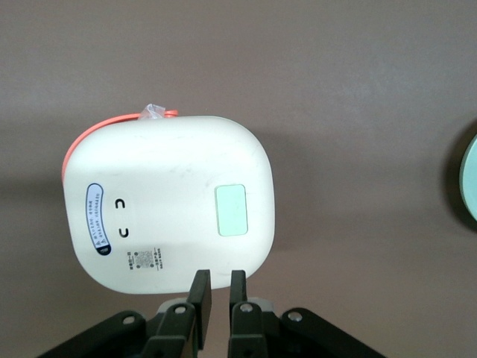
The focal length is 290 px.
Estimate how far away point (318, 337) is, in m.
0.090
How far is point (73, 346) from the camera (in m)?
0.088
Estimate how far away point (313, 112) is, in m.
0.415
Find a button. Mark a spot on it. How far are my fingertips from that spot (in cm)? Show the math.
Where the fingertips would meet: pixel (223, 278), depth ≈ 15.5 cm
Button: pixel (231, 210), depth ≈ 24.4 cm
Ahead = object depth - fingertip depth = 24.4 - 15.5 = 8.9 cm
Right of the fingertips ≈ 0.1 cm
Down from the fingertips ≈ -2.7 cm
Straight-line distance = √(ahead² + right² + down²) = √(8.9² + 0.1² + (-2.7)²) = 9.3 cm
